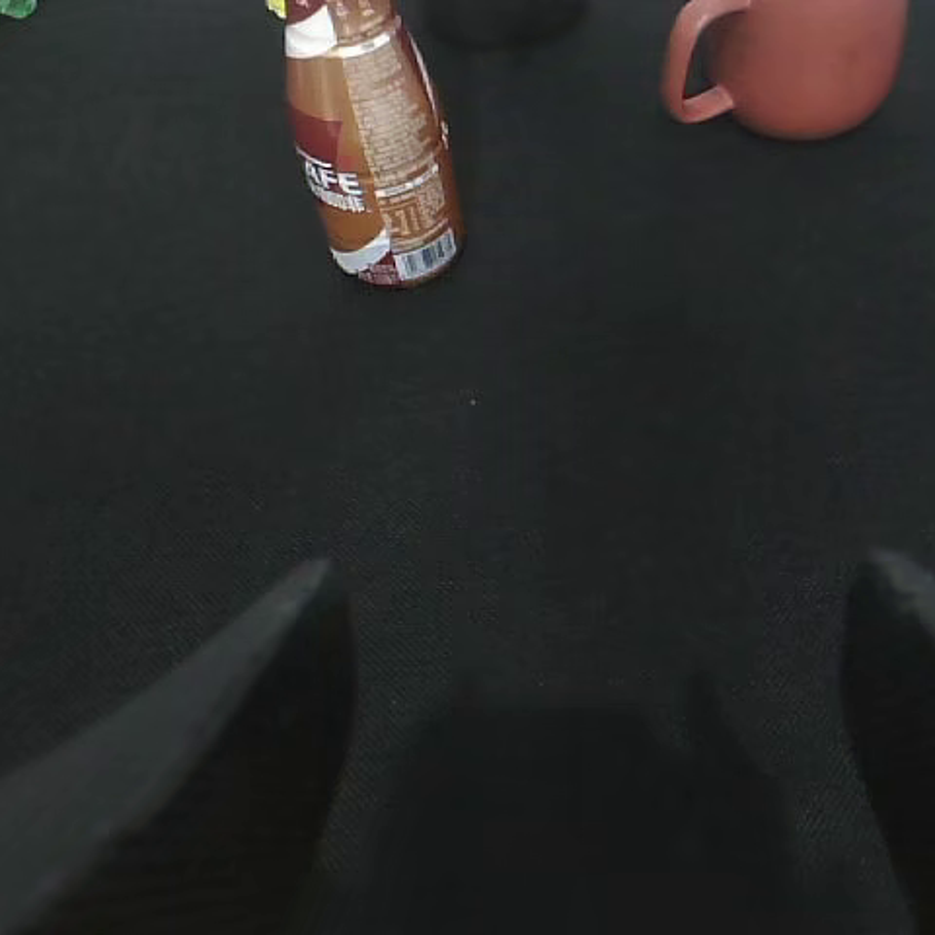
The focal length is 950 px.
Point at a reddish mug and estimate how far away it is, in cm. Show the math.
Location: (793, 65)
Opposite edges: (663, 70), (897, 70)
Span in the image = 897 - 663 = 234 px
Real span ≈ 8.4 cm
Depth = focal length * real span / span in the image = 950 * 8.4 / 234 = 34.1 cm
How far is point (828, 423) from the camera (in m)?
0.28
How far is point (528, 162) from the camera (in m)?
0.36
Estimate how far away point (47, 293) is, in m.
0.33
